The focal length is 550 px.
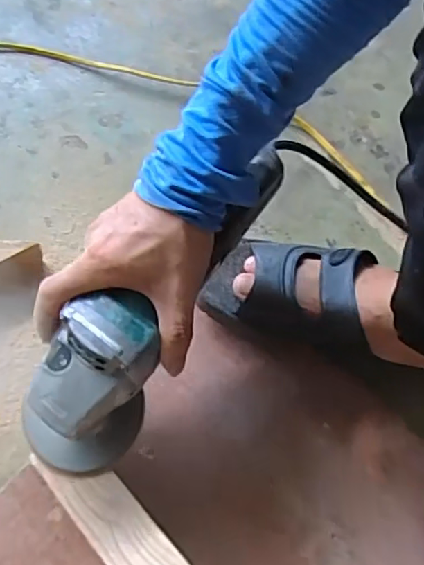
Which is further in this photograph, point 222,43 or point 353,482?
point 222,43

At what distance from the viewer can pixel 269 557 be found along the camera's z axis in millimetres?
466

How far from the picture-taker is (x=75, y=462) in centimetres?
42.0

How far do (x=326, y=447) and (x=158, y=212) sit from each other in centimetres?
27.0

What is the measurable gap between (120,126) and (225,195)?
12.69 inches

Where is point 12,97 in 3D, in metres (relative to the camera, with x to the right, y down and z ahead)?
(-0.246, -0.229, 0.627)

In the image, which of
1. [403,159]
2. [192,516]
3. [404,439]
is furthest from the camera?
[403,159]

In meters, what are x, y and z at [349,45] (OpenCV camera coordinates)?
(0.089, -0.154, 0.343)

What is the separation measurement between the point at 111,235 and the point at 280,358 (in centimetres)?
23.0

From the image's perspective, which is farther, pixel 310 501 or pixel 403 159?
pixel 403 159

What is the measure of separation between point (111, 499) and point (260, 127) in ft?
0.925

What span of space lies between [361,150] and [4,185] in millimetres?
425

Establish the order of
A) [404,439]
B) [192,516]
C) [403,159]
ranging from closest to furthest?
1. [192,516]
2. [404,439]
3. [403,159]

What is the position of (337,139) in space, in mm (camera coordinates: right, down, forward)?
(155, -180, 677)

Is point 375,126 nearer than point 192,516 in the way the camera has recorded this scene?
No

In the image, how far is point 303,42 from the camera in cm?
32.9

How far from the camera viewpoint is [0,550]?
435 millimetres

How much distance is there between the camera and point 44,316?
1.253ft

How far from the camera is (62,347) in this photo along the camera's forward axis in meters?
0.383

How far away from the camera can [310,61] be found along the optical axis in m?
0.338

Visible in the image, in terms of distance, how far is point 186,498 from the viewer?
46.9 centimetres

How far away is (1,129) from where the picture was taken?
60.3 centimetres

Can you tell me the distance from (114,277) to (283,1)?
20.9cm
